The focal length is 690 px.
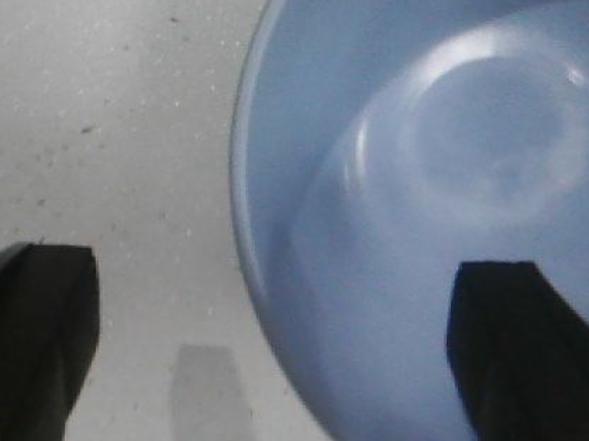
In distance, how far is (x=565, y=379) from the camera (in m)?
0.09

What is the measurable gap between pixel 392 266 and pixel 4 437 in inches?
4.71

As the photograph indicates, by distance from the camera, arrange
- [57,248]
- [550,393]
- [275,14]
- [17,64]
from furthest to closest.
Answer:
[17,64], [275,14], [57,248], [550,393]

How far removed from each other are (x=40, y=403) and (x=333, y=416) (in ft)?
0.22

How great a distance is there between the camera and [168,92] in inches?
7.30

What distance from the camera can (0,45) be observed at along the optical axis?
0.18m

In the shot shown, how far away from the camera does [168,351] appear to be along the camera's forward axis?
190 mm

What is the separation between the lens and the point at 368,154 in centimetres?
18.6

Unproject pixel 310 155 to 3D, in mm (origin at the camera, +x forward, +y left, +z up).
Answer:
(166, -4, 16)

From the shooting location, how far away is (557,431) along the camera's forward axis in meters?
0.08

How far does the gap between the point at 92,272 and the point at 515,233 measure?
0.12 meters

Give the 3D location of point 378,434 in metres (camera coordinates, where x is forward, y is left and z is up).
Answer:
(0.141, -0.016, -0.041)

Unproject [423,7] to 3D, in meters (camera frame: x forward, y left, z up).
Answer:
(0.169, -0.032, 0.053)

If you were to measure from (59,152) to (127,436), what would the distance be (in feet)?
0.25

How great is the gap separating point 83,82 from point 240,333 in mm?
80

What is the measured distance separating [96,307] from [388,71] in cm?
10.7

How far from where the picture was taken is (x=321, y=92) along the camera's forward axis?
0.535 feet

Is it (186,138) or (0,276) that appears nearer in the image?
(0,276)

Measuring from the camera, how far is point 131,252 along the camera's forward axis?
18.8cm

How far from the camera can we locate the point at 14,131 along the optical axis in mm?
185

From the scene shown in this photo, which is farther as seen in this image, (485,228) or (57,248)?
(485,228)

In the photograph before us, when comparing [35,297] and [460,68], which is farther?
[460,68]

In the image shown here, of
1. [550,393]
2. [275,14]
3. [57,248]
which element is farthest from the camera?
[275,14]
